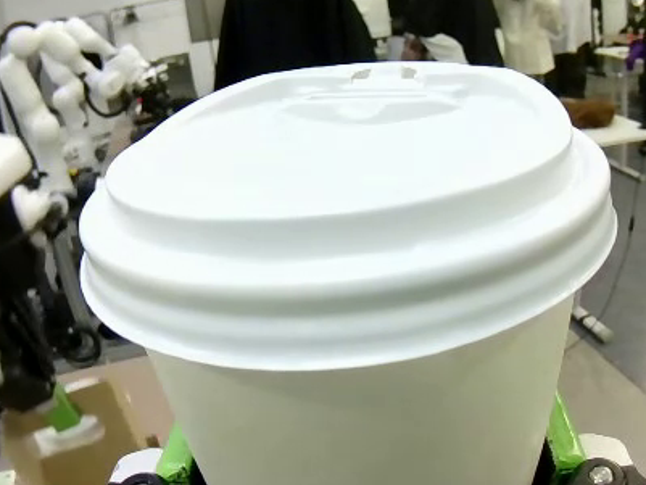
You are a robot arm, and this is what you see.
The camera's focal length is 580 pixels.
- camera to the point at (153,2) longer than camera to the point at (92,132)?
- yes
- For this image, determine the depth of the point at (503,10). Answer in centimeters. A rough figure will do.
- 307 cm
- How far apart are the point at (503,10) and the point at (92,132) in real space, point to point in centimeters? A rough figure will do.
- 233 cm
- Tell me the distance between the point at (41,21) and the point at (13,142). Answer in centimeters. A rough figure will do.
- 627 cm
